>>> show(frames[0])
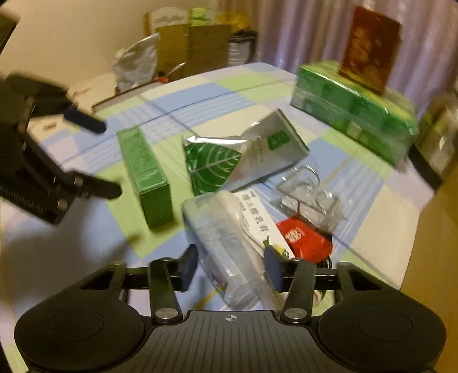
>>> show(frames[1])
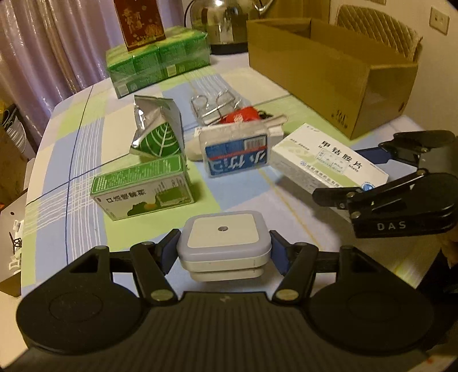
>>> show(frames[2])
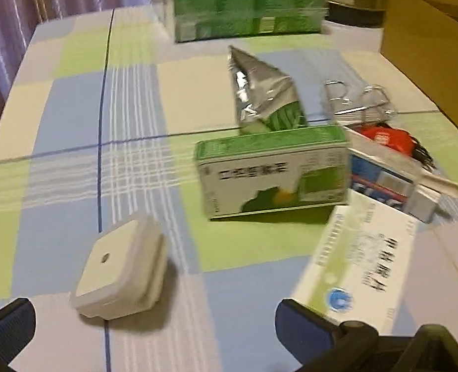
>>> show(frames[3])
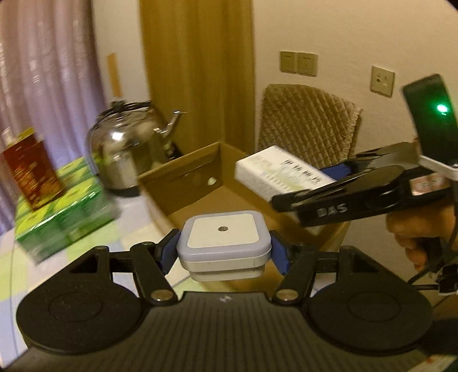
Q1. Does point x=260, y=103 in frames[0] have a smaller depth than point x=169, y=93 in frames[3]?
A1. Yes

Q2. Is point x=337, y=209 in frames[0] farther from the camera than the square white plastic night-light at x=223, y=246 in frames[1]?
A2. Yes

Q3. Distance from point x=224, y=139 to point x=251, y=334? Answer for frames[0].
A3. Approx. 22.5 centimeters

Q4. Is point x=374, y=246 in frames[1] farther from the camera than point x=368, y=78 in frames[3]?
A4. No

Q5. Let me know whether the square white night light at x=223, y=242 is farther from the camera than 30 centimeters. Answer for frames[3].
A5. No

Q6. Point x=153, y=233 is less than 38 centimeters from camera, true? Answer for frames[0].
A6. Yes

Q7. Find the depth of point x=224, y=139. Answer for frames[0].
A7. Approx. 25.1 centimeters

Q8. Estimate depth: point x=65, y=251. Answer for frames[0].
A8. Approx. 17.9 centimeters

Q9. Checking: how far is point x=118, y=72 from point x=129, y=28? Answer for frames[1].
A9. Approx. 12.4 centimeters

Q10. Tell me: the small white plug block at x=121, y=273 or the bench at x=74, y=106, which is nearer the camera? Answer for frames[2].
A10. The small white plug block

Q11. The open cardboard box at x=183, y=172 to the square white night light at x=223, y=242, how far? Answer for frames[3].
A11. Approx. 35.3 centimeters

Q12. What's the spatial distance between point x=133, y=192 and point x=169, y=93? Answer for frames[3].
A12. Approx. 35.5 centimeters

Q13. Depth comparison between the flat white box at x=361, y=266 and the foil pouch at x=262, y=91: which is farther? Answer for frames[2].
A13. The foil pouch

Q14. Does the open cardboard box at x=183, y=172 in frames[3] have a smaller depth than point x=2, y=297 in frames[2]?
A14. No

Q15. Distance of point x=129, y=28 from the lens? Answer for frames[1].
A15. Approx. 38.8 centimeters

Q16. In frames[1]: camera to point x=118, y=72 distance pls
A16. Approx. 41.0 centimeters

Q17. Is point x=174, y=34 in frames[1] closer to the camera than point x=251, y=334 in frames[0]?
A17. No

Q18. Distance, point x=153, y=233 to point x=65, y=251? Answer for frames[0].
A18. Approx. 10.6 centimeters

